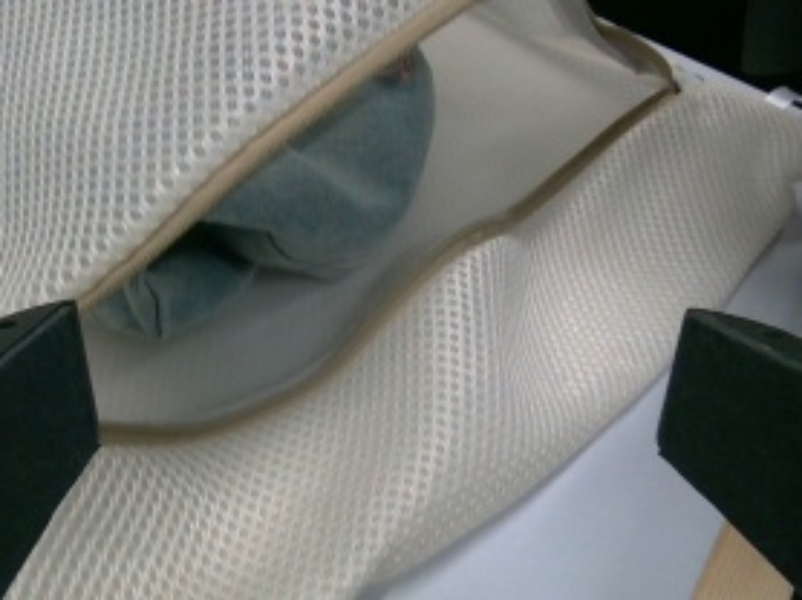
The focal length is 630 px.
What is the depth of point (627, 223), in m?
0.257
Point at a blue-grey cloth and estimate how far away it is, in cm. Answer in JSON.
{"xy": [307, 217], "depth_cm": 17.3}
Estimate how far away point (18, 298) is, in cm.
14.4
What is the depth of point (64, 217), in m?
0.144
